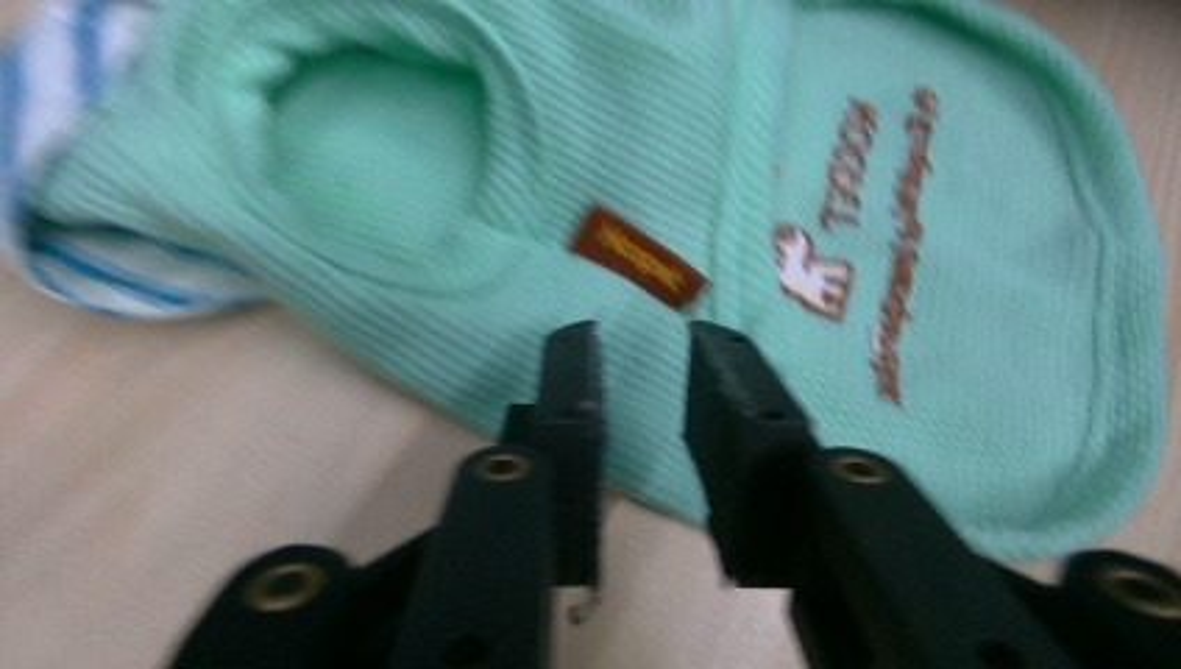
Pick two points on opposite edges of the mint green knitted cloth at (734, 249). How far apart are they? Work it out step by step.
True size ≈ 24.8 cm
Edges: (47, 169), (1159, 299)
Apparent size = √((1159 − 47)² + (299 − 169)²) = 1120 px
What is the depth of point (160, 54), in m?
0.110
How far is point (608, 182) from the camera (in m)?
0.122
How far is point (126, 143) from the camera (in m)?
0.101
